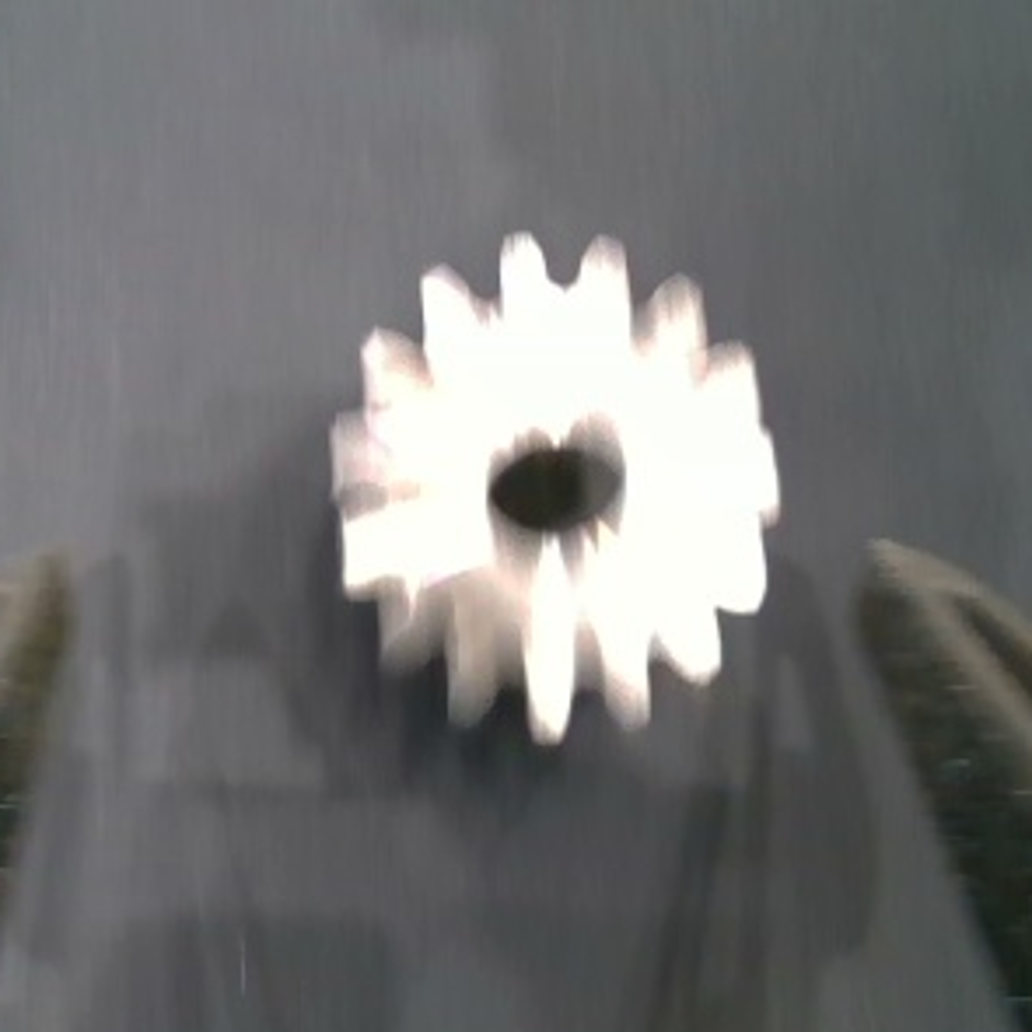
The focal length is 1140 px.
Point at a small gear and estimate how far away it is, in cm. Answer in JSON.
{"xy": [509, 418], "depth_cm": 13.3}
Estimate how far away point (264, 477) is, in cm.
15.6
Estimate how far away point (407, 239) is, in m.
0.152
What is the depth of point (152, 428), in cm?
15.6
